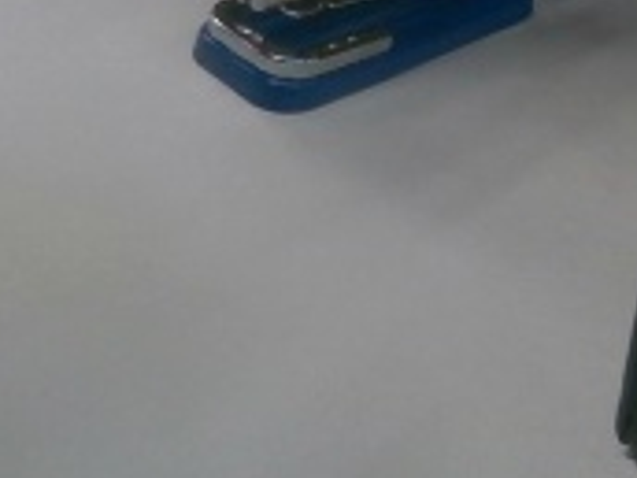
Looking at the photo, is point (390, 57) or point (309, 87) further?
point (390, 57)

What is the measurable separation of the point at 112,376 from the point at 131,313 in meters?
0.020

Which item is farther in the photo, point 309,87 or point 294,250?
point 309,87

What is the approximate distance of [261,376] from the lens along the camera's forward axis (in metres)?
0.182

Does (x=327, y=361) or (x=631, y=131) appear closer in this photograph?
(x=327, y=361)

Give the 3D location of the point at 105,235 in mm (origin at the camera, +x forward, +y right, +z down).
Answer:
(209, -57, -1)

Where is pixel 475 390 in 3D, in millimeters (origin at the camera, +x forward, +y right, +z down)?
(188, 34, 34)

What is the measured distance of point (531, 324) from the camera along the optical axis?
0.207m

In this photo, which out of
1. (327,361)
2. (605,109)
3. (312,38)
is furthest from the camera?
(605,109)

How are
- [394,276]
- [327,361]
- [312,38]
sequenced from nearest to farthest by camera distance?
[327,361] → [394,276] → [312,38]

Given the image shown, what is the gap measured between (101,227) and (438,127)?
11.6 cm

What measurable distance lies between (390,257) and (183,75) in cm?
10.6

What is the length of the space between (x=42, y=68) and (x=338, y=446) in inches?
6.81

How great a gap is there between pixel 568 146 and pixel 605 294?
0.218 ft

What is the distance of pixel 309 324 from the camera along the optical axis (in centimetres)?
19.6

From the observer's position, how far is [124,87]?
0.871 ft

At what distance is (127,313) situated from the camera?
0.622 feet

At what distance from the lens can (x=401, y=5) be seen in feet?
0.966

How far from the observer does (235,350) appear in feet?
0.611

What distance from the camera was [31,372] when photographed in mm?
172

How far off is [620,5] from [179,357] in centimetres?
25.9

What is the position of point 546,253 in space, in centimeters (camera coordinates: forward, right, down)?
(22.8, 5.9, 0.4)

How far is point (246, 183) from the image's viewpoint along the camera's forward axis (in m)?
0.234
